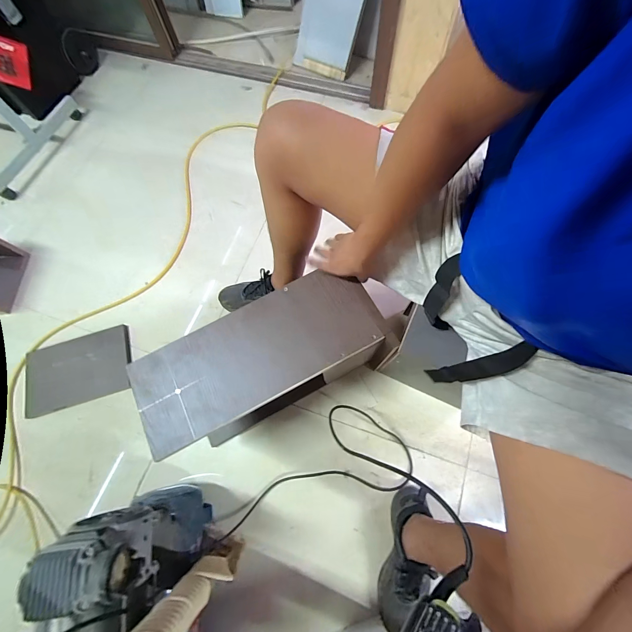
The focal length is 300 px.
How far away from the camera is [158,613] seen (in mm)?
469

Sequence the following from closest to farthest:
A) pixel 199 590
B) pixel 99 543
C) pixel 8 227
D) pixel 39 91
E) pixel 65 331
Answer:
pixel 99 543, pixel 199 590, pixel 65 331, pixel 8 227, pixel 39 91

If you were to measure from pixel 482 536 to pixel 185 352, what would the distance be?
608 mm

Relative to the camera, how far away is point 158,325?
3.081 feet

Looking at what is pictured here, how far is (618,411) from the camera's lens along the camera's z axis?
1.099 feet

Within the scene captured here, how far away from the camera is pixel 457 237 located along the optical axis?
42.2cm

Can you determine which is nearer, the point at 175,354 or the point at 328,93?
the point at 175,354

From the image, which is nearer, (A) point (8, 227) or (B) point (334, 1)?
(A) point (8, 227)

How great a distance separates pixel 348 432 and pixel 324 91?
1.360 m

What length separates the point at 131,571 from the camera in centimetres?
45.5

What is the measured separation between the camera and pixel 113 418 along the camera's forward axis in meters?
0.870

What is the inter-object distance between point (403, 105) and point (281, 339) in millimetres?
1151

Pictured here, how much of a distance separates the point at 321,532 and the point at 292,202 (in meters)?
0.796

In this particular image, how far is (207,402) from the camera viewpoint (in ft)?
1.876

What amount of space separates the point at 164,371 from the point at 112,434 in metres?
0.444

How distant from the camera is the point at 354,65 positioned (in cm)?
132.9

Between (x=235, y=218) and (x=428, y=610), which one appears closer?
(x=428, y=610)

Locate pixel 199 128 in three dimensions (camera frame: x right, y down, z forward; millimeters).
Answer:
(-512, -823, 1310)

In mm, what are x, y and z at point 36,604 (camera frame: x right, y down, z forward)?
(-378, 392, 405)

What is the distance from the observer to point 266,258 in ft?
3.246

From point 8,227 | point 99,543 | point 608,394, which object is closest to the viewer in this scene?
point 608,394

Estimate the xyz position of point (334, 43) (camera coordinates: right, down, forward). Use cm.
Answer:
(8.2, -117.8, 129.2)

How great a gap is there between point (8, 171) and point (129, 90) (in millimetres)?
610
